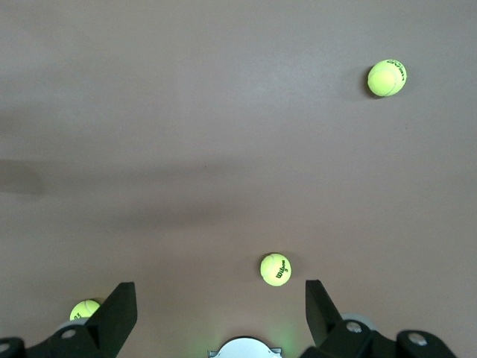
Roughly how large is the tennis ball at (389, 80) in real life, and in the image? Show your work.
True size ≈ 6.4 cm
Opposite edges: (374, 65), (399, 89)
Apparent size = sqrt((399 - 374)^2 + (89 - 65)^2) = 35 px
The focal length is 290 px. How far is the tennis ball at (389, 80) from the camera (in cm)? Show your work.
Depth = focal length * true size / apparent size = 290 * 6.4 / 35 = 53.0 cm
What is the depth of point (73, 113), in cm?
61.0
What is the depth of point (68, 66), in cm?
58.9
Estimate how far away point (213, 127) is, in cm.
61.1
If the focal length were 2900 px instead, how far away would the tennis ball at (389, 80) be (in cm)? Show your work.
Depth = focal length * true size / apparent size = 2900 * 6.4 / 35 = 530.3 cm
